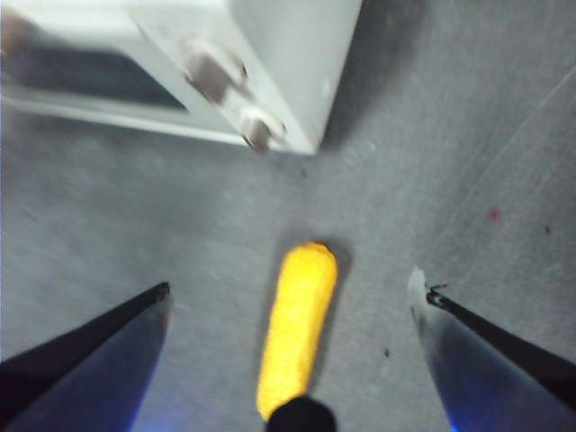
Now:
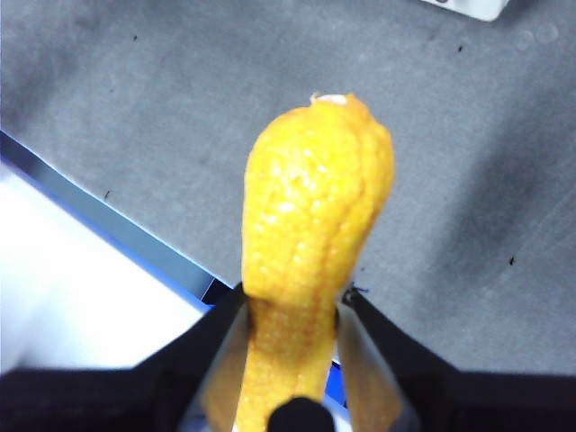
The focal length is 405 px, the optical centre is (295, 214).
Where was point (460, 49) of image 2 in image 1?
[304, 174]
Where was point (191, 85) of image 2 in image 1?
[84, 250]
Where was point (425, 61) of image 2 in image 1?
[278, 190]
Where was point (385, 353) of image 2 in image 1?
on the gripper
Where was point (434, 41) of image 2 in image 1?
[282, 172]
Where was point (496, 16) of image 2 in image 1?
[315, 150]
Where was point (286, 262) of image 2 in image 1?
moved
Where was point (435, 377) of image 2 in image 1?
on the gripper
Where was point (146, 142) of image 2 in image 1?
[49, 312]
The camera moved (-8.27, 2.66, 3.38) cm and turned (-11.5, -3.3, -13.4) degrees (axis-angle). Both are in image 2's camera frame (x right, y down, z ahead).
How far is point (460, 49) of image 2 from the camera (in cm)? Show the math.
Match in image 1: (304, 174)
Lens distortion: small
Without the rotation = (304, 174) rotated by (11.5, 3.3, 13.4) degrees = (347, 96)
Disparity in x = 347 - 460 = -113 px
Pixels from centre = 347 - 295 = 52 px
Depth = (focal length * move right - pixels from centre * move ahead) / disparity = (405 * (-8.27) - 52 * 3.38) / (-113) = (-3349.35 - 175.76) / (-113) = -3525.11 / (-113) = 31.2 cm
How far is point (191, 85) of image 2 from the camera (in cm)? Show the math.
Match in image 1: (84, 250)
Lens distortion: small
Without the rotation = (84, 250) rotated by (11.5, 3.3, 13.4) degrees = (117, 123)
Disparity in x = 117 - 191 = -74 px
Pixels from centre = 117 - 295 = -178 px
Depth = (focal length * move right - pixels from centre * move ahead) / disparity = (405 * (-8.27) - (-178) * 3.38) / (-74) = (-3349.35 - (-601.64)) / (-74) = -2747.71 / (-74) = 37.1 cm
